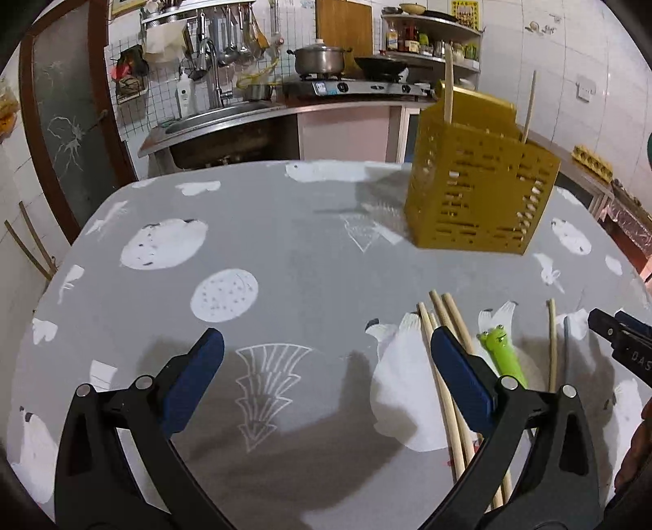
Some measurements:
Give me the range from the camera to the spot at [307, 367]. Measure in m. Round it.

Estimated at 0.16 m.

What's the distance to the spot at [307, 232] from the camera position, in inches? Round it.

Looks like 10 in.

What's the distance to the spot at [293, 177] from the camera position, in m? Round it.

0.35 m or so.

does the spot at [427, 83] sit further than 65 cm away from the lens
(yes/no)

yes

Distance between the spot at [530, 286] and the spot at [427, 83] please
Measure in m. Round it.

My estimate is 2.01 m.

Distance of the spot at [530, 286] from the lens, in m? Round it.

That's 0.20 m.

